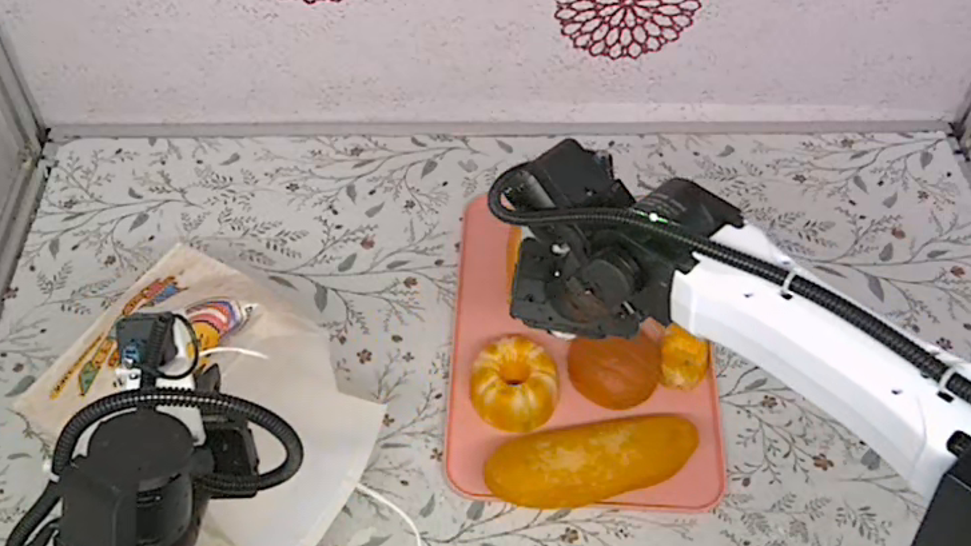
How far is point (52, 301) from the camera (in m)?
1.08
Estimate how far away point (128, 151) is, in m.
1.23
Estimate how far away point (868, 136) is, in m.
1.24
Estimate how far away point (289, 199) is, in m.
1.18
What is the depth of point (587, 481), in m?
0.90
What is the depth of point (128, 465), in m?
0.54
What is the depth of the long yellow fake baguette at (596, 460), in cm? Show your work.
Real span ~ 20.7 cm
Edge pixels: (489, 487), (702, 434)
Apparent span = sqrt((702 - 489)**2 + (487 - 434)**2) = 219 px
Focal length ~ 990 px
Distance from the camera = focal length * real span / apparent span = 990 * 20.7 / 219 = 93.6 cm
